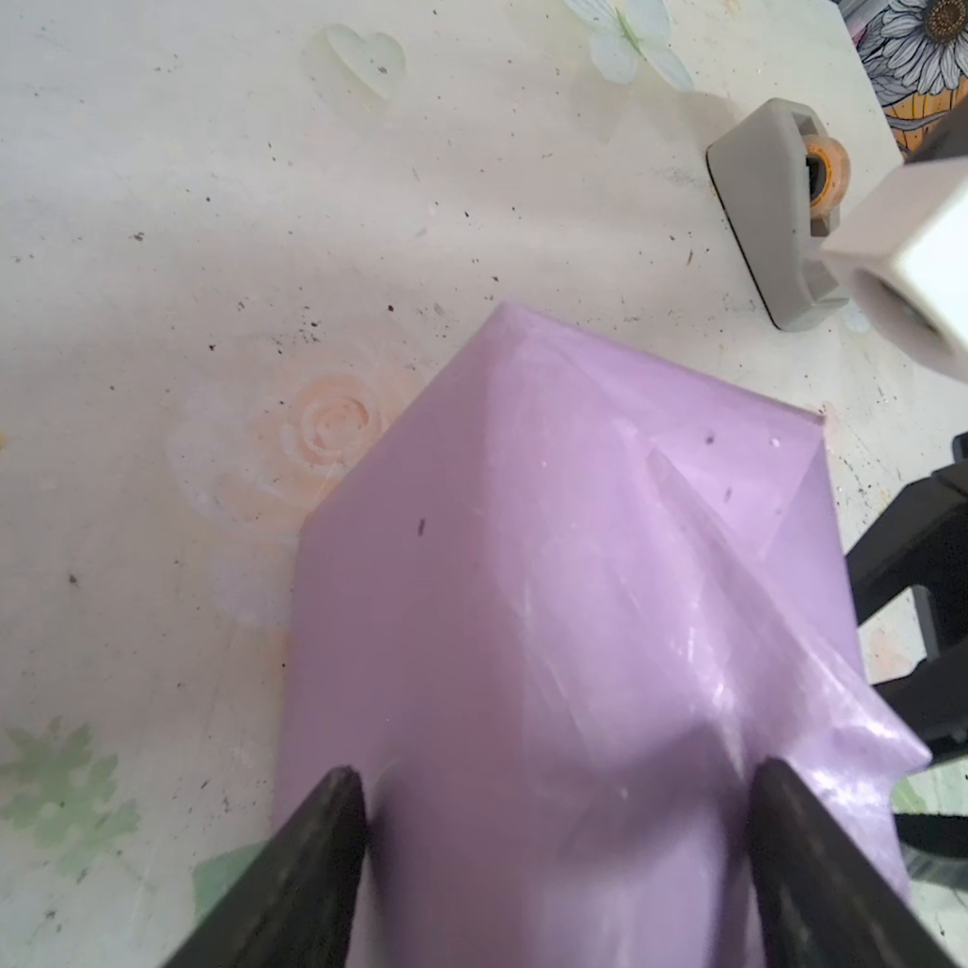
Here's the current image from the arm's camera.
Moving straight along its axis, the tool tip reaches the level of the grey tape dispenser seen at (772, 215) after 0.318 metres.
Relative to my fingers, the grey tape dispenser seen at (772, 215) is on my right.
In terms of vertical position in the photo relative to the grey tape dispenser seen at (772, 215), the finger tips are further down.
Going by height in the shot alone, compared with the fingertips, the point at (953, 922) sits lower.
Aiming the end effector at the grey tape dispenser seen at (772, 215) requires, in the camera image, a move up.
